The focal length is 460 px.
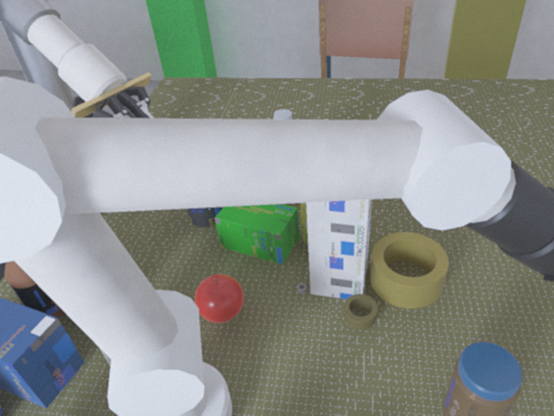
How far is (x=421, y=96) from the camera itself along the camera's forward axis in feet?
1.310

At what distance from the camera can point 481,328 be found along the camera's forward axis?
610 mm

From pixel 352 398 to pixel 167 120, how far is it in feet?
1.333

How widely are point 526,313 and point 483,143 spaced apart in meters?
0.396

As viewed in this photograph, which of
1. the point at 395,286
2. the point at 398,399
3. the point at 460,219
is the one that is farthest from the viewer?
the point at 395,286

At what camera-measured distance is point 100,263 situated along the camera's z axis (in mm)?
353

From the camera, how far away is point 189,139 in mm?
315

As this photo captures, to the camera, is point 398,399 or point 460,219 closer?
point 460,219

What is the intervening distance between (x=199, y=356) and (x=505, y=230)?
1.040 feet

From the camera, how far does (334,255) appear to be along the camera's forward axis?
0.616m

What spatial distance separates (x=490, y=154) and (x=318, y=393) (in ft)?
1.189

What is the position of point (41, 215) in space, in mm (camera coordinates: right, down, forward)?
(-144, 5, 287)

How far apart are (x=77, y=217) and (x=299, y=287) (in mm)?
412

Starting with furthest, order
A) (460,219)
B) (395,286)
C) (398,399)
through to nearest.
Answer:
(395,286)
(398,399)
(460,219)

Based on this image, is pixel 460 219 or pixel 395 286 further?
pixel 395 286

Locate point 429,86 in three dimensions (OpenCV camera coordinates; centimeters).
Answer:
(40.1, -31.9, 118.3)

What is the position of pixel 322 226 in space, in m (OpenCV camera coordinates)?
(0.059, 0.024, 0.588)

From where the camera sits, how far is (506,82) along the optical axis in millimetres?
1168

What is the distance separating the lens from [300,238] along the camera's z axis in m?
0.775

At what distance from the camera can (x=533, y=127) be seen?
99.1cm

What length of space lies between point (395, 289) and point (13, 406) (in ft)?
1.677

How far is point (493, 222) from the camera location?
0.407 metres
